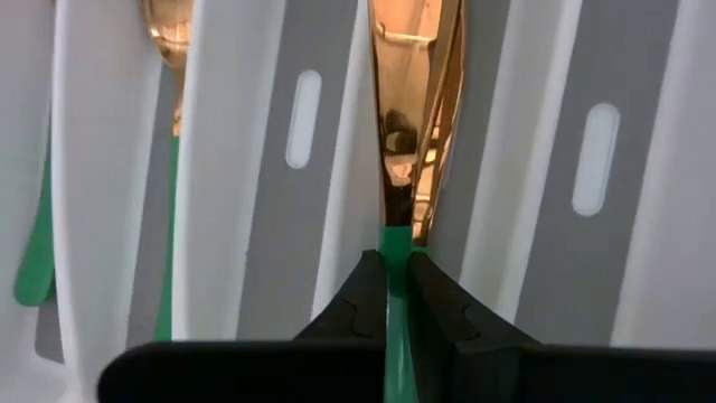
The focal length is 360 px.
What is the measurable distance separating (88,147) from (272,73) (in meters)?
0.09

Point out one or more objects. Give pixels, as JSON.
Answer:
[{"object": "green-handled gold knife", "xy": [394, 168]}]

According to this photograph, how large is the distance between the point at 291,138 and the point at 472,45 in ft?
0.27

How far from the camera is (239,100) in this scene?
0.15 meters

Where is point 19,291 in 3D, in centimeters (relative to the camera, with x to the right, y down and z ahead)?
(-17.3, 4.4, 18.2)

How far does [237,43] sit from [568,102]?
13.0cm

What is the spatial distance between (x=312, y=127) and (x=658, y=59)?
128mm

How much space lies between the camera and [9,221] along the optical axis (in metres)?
0.17

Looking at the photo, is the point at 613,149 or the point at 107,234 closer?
the point at 613,149

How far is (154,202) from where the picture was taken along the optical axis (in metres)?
0.18

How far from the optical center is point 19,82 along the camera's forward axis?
0.17m

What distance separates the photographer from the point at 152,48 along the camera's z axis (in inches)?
6.52

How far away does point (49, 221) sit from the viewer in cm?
18.0

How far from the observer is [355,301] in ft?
0.23

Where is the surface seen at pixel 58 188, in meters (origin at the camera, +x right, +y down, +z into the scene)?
(-0.124, -0.006, 0.147)

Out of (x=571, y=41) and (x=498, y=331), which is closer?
(x=498, y=331)

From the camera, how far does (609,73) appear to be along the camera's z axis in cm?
12.6

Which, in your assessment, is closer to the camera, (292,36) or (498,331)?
(498,331)
